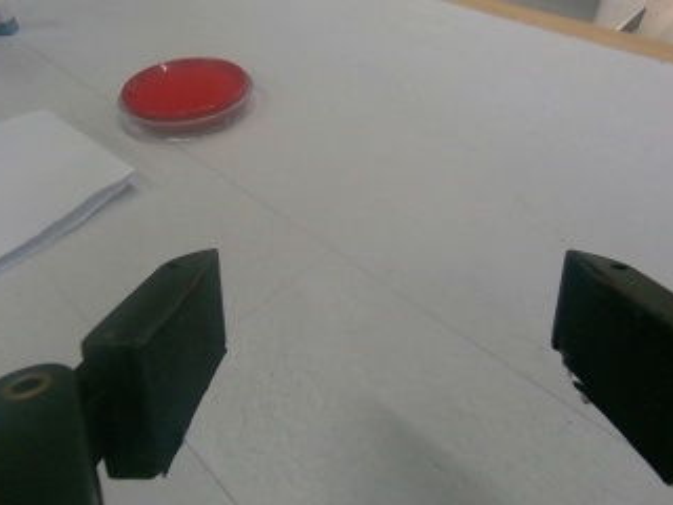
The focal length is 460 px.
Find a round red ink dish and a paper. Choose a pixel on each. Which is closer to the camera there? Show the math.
Round red ink dish: pixel (186, 95), depth ~ 27.1 cm
Paper: pixel (9, 186), depth ~ 22.3 cm
Comparison: 22.3 < 27.1
Closer: paper
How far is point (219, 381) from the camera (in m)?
0.16
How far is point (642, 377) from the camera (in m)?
0.07
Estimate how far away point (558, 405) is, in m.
0.15
